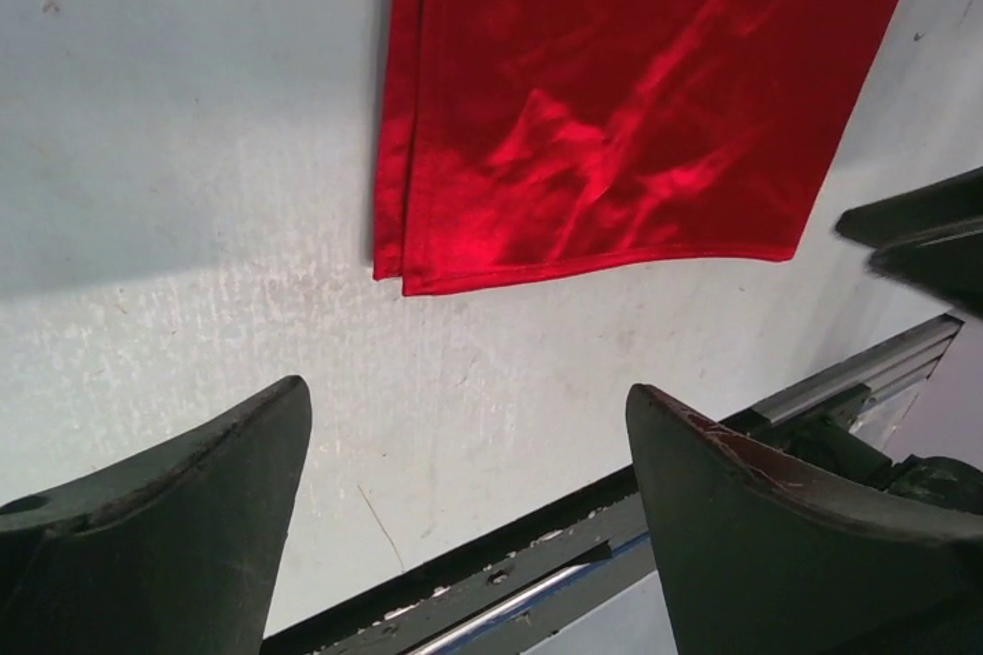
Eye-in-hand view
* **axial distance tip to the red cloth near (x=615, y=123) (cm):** 11.7
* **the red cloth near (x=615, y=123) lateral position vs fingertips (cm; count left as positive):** -5.6
